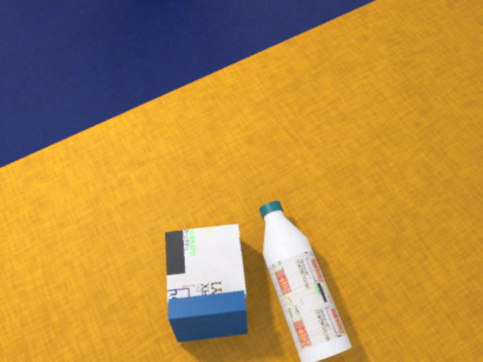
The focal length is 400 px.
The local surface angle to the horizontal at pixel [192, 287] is 0 degrees.
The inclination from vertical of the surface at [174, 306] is 73 degrees.
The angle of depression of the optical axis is 65 degrees.
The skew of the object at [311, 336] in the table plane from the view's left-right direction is 72 degrees.
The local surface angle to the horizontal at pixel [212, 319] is 72 degrees.
